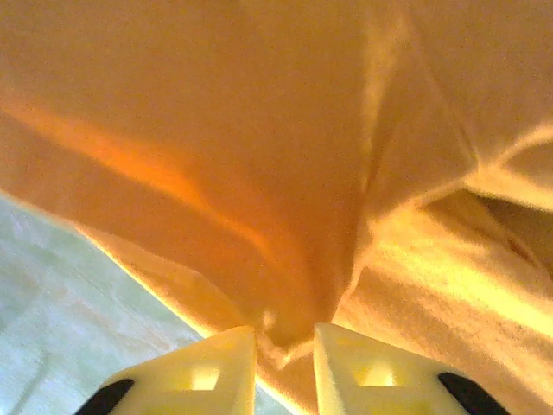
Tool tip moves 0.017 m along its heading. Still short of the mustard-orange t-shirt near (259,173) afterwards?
yep
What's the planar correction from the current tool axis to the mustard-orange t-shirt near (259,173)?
left 0.008 m and up 0.035 m
